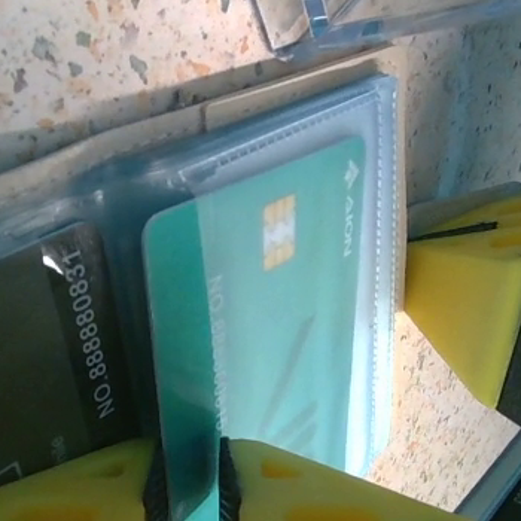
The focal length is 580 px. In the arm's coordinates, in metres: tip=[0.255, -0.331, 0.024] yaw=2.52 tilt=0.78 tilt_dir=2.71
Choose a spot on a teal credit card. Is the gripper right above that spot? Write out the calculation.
Teal credit card: pixel (274, 301)
Going straight down, the gripper lands at: (192, 468)
Offset right in the picture ≈ 0.018 m
Offset up in the picture ≈ 0.024 m
Picture right, in the arm's axes = (cos(yaw), sin(yaw)) = (cos(2.52), sin(2.52)) = (-0.813, 0.582)
Picture up, in the arm's axes = (-sin(yaw), cos(yaw)) = (-0.582, -0.813)
Move = offset right × picture right + offset up × picture up = 0.018 × (-0.813, 0.582) + 0.024 × (-0.582, -0.813) = (-0.029, -0.009) m
New position = tip + move = (0.255, -0.331) + (-0.029, -0.009) = (0.226, -0.340) m
Distance to move = √((-0.029)² + (-0.009)²) = 0.030 m
Lined up (within 0.02 m)? 0.030 ≥ 0.02, so no
